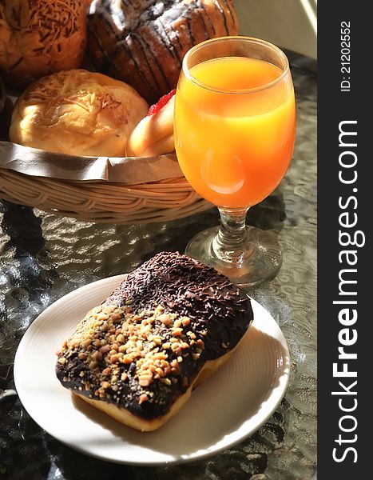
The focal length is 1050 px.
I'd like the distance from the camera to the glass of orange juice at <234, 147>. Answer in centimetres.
66.2 cm

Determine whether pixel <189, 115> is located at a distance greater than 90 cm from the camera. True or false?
False

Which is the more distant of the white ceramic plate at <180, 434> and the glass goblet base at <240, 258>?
The glass goblet base

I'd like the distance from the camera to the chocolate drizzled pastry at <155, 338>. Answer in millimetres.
596 mm

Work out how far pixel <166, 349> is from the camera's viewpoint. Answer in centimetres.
59.2 cm

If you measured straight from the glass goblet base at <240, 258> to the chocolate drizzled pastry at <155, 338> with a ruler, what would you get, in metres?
0.160 m

